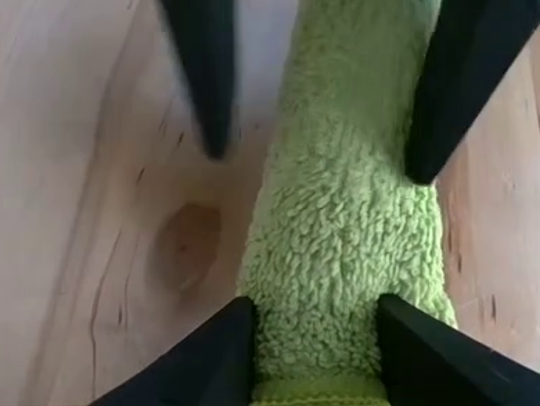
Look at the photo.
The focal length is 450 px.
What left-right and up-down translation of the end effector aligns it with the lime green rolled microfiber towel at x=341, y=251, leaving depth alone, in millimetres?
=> 5 right, 18 up
